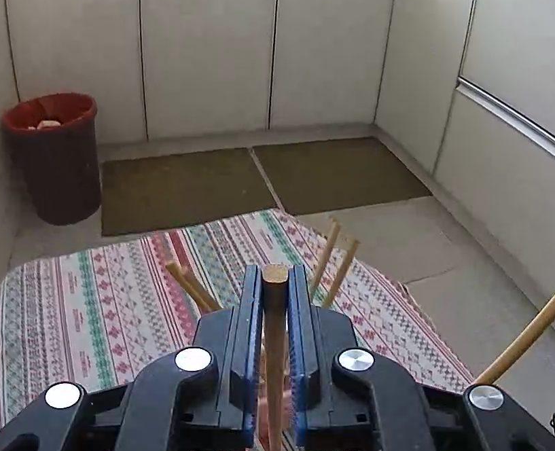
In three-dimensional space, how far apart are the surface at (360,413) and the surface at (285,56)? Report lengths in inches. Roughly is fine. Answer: 51
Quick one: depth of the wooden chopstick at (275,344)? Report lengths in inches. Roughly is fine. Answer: 5
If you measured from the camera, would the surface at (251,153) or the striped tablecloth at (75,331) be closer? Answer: striped tablecloth at (75,331)
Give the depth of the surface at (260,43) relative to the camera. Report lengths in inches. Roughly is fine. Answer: 47
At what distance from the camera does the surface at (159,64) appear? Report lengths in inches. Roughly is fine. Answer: 45
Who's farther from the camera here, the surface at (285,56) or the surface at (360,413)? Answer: surface at (285,56)
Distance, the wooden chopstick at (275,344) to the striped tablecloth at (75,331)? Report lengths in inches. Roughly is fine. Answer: 19
